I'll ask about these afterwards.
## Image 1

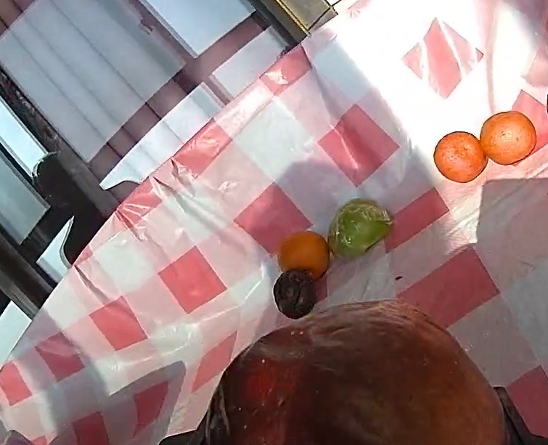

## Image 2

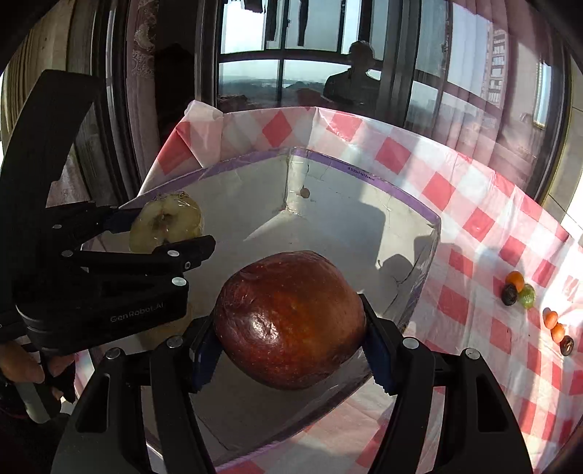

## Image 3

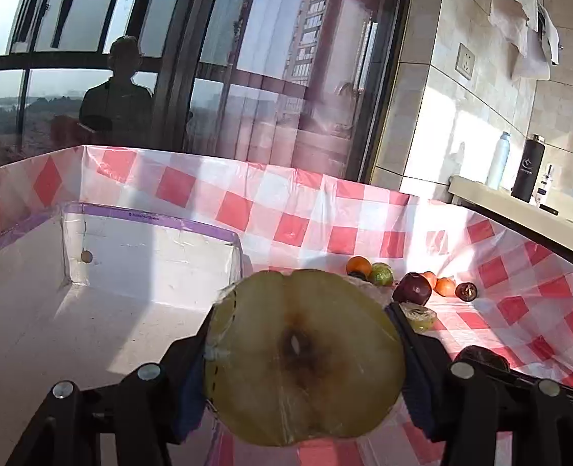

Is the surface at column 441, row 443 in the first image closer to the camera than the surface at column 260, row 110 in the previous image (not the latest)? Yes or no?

yes

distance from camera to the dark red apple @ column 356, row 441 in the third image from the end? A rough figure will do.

7 centimetres

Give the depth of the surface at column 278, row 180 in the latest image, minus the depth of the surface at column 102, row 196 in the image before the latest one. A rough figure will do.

-37 centimetres

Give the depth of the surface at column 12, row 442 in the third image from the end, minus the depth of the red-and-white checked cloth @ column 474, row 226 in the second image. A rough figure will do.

-5 centimetres

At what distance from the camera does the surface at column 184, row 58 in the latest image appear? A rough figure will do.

51 centimetres

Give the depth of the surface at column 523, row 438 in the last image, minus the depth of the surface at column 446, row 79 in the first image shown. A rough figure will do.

-30 centimetres

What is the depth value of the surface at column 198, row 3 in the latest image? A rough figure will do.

47 centimetres

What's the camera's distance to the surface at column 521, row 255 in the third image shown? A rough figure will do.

50 centimetres

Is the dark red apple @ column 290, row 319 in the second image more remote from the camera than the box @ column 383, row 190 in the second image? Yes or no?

no

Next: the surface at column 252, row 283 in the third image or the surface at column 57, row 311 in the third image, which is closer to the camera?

the surface at column 252, row 283 in the third image

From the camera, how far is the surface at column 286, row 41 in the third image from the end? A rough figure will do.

61 centimetres

